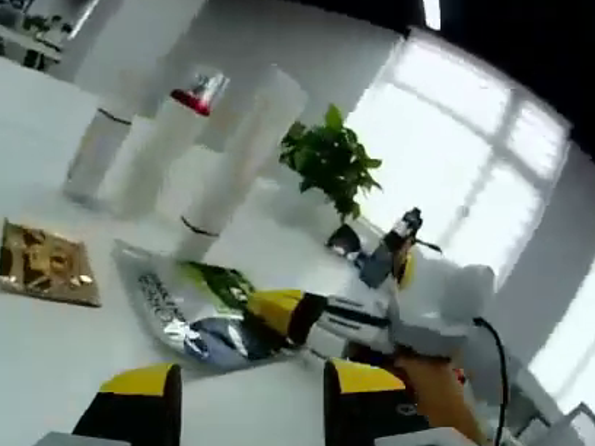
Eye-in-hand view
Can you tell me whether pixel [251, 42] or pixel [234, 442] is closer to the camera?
Pixel [234, 442].
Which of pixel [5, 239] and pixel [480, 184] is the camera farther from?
Pixel [480, 184].
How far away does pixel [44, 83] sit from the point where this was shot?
Approximately 18.5 in.
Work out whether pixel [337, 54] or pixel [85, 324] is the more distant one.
Pixel [337, 54].
